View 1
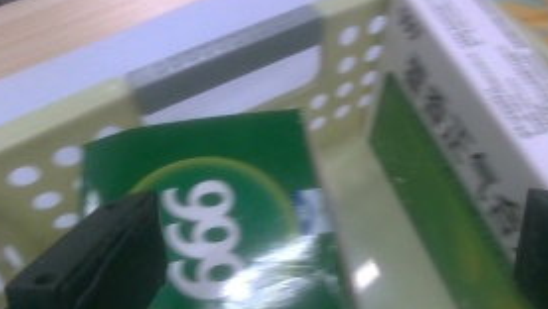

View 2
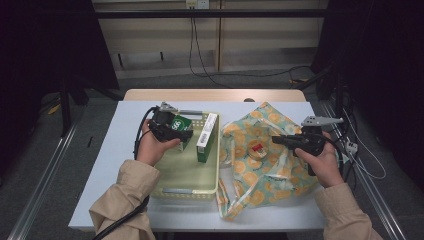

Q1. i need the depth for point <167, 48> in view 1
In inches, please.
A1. 11.2

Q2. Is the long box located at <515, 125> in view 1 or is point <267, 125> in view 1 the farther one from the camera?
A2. point <267, 125> in view 1

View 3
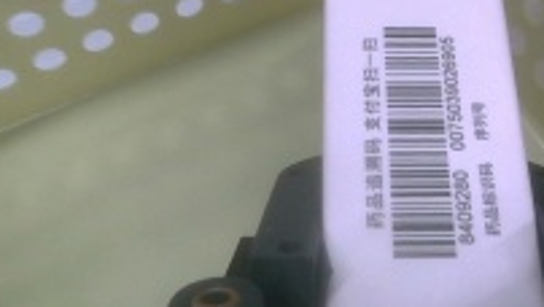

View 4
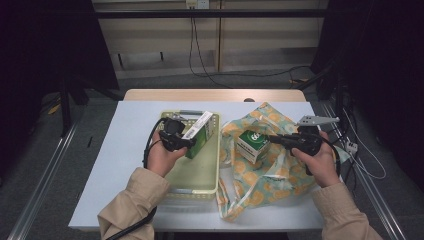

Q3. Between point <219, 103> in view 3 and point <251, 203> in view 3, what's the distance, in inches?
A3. 1.5

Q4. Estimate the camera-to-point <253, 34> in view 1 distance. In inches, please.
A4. 6.5

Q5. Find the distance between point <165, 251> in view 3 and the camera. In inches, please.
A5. 7.1

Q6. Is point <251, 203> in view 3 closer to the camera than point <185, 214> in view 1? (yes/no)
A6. No.

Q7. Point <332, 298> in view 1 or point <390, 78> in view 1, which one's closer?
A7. point <332, 298> in view 1

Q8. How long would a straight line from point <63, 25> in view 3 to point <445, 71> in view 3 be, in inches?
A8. 5.3

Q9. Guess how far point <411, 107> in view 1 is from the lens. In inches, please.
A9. 6.8

